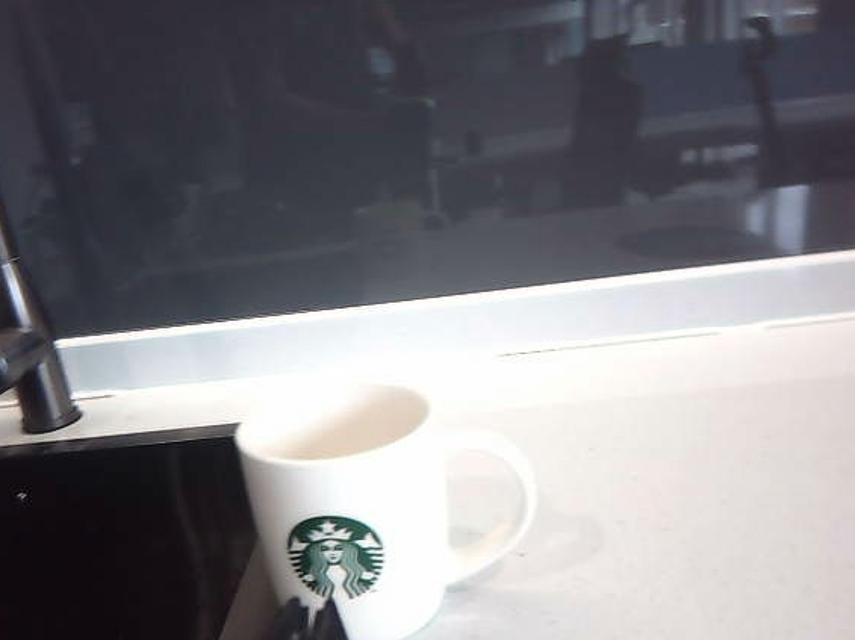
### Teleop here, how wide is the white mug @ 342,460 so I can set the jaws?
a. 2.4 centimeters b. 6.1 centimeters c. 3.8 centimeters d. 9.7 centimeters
d.

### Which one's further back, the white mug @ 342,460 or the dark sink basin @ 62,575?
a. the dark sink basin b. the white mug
a.

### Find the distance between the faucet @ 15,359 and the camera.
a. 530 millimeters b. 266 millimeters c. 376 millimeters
a.

